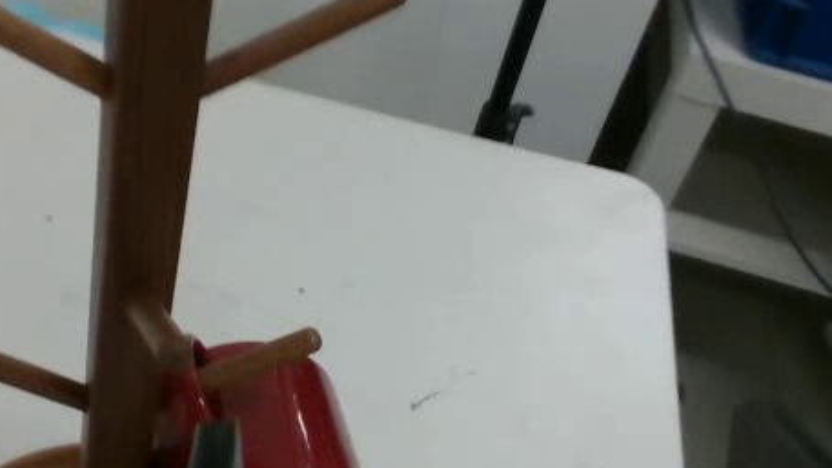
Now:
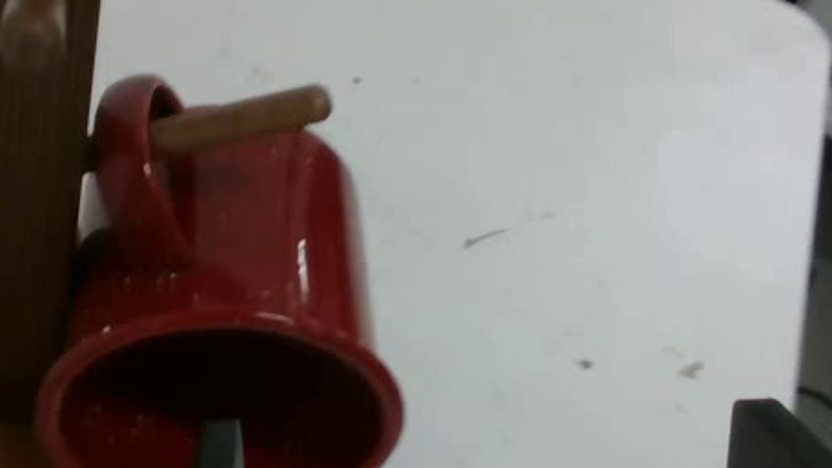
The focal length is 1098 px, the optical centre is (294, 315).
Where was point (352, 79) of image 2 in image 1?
[297, 290]
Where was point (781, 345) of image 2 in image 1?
[667, 448]
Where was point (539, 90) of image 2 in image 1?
[443, 276]
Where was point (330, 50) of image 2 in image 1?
[276, 270]
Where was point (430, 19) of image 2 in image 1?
[348, 233]
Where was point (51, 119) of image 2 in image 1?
[137, 380]
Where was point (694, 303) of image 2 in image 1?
[594, 426]
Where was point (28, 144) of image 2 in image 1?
[120, 399]
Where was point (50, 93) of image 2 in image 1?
[137, 365]
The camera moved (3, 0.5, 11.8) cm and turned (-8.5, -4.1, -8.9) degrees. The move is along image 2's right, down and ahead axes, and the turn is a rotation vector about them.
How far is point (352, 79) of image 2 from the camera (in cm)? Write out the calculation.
Same point in image 1: (297, 290)
Lens distortion: small
Corrected for the turn = (297, 290) rotated by (8.5, 4.1, 8.9) degrees = (393, 132)
Disparity in y = 132 - 79 = 53 px
Pixels from centre = 132 - 315 = -183 px
Depth = (focal length * move down - pixels from centre * move ahead) / disparity = (1098 * 0.5 - (-183) * 11.8) / 53 = (549 - (-2159.4)) / 53 = 2708.4 / 53 = 51.1 cm
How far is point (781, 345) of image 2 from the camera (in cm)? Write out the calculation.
Same point in image 1: (667, 448)
Lens distortion: small
Corrected for the turn = (667, 448) rotated by (8.5, 4.1, 8.9) degrees = (739, 349)
Disparity in x = 739 - 781 = -42 px
Pixels from centre = 739 - 294 = 445 px
Depth = (focal length * move right - pixels from centre * move ahead) / disparity = (1098 * 3 - 445 * 11.8) / (-42) = (3294 - 5251) / (-42) = -1957 / (-42) = 46.6 cm
